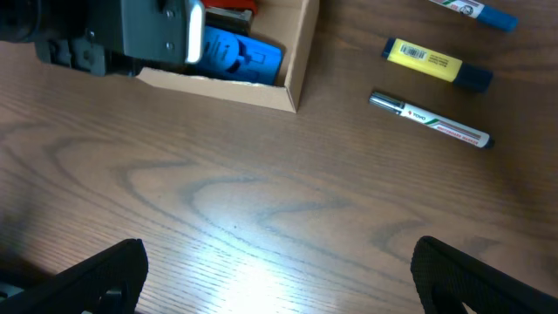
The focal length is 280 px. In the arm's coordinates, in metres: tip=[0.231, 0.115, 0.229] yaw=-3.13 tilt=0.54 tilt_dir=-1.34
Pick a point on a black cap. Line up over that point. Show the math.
Black cap: at (473, 78)
Spot straight below the gripper: (304, 206)
Gap right in the picture ≈ 0.184 m
Gap up in the picture ≈ 0.139 m
Picture right, in the arm's axes = (cos(yaw), sin(yaw)) = (cos(-3.13), sin(-3.13)) = (-1.000, -0.012)
Picture up, in the arm's axes = (-sin(yaw), cos(yaw)) = (0.012, -1.000)
Move = gap right × picture right + gap up × picture up = 0.184 × (-1.000, -0.012) + 0.139 × (0.012, -1.000) = (-0.182, -0.141) m
Goal = tip + move = (0.231, 0.115) + (-0.182, -0.141) = (0.049, -0.026) m
Length of the move = √((-0.182)² + (-0.141)²) = 0.230 m
Lined up to begin with (within 0.02 m)? 0.230 ≥ 0.02, so no
